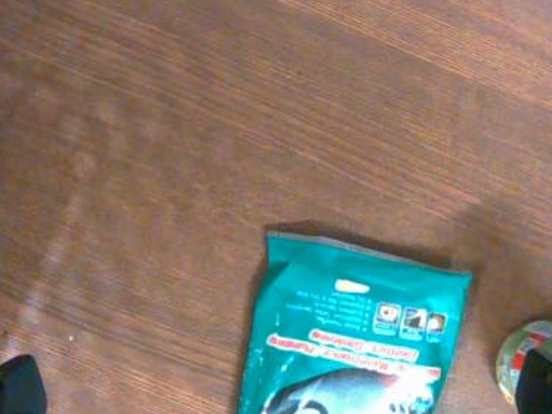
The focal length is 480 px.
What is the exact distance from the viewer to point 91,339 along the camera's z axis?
1.074ft

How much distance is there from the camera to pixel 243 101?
1.138 ft

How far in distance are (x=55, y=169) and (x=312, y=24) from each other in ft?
0.695

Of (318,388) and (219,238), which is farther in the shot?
(219,238)

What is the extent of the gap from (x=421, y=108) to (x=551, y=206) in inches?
4.69

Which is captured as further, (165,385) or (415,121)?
(415,121)

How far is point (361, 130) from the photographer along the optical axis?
34.7cm

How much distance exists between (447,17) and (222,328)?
0.282 m

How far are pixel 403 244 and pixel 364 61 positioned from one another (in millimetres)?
137

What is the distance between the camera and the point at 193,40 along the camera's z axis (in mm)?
350

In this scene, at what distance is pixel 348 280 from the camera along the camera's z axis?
1.028ft

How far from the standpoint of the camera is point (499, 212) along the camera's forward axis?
0.345 m

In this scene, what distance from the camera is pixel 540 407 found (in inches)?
3.40

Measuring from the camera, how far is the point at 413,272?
1.044 feet

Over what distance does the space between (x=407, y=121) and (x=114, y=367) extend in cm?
26.8

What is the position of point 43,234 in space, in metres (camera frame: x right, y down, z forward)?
(-0.160, 0.019, 0.333)

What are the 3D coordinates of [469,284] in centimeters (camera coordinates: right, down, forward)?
(13.8, 5.5, 33.9)

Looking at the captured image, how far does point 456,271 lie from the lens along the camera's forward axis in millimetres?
340

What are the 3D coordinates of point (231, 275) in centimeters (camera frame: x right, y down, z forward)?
(-3.1, 4.8, 33.5)

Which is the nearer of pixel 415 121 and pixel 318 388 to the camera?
pixel 318 388

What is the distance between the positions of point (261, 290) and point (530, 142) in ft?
0.739
